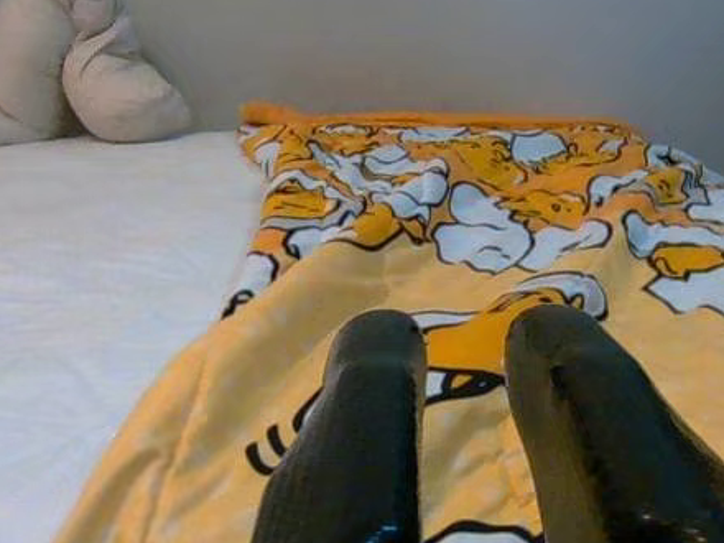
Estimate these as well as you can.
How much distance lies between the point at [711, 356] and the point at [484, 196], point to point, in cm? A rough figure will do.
43 centimeters
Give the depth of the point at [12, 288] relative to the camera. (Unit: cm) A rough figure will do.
63 centimeters
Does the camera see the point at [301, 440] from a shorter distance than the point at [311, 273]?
yes
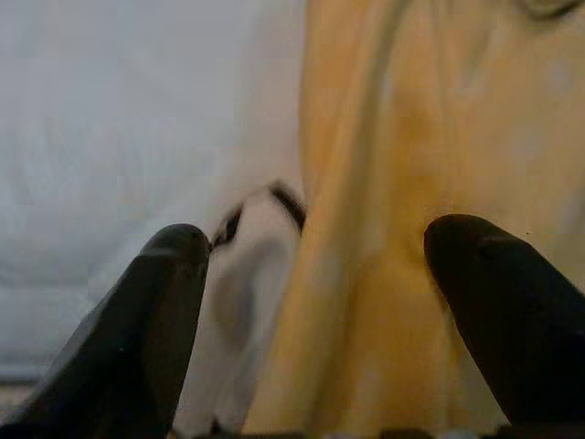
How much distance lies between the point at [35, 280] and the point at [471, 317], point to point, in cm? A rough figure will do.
16 centimeters
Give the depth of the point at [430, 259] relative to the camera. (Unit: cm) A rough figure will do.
10 centimeters
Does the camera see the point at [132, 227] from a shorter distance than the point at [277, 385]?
no
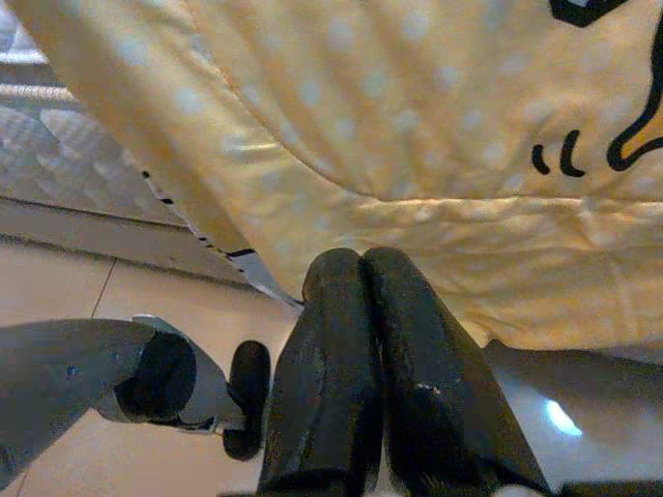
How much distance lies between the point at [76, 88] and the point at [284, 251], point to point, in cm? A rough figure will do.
14 centimeters
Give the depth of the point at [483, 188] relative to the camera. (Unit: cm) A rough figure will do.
23 centimeters
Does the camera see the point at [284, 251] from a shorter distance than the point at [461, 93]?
no
